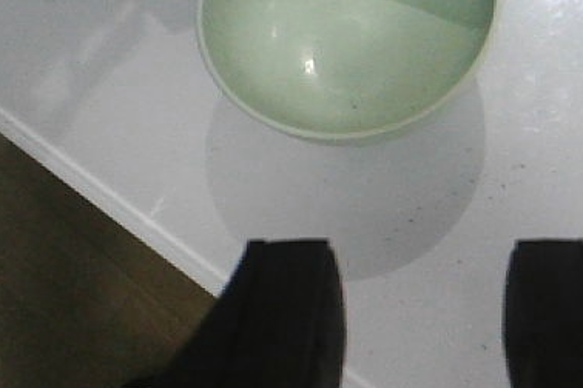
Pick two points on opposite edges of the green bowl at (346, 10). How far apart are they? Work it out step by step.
Real size ≈ 12.7 cm
Edge pixels: (199, 6), (494, 6)
Apparent size = 494 - 199 = 295 px
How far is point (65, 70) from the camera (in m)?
0.40
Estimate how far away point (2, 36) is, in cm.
41.1
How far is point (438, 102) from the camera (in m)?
0.30
